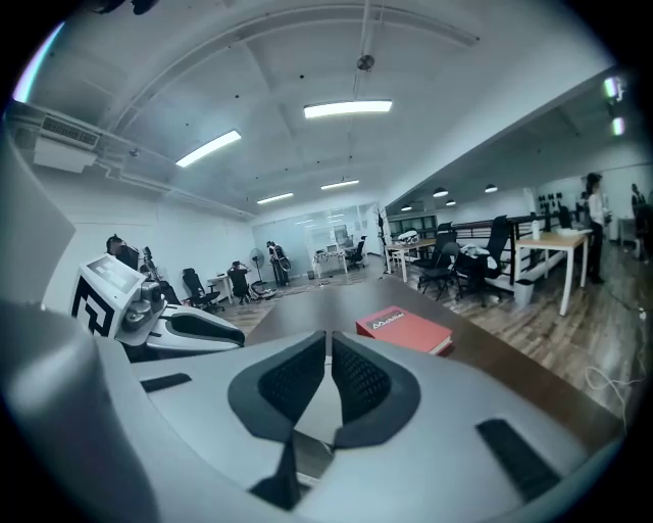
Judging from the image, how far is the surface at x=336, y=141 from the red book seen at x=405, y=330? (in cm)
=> 431 cm.
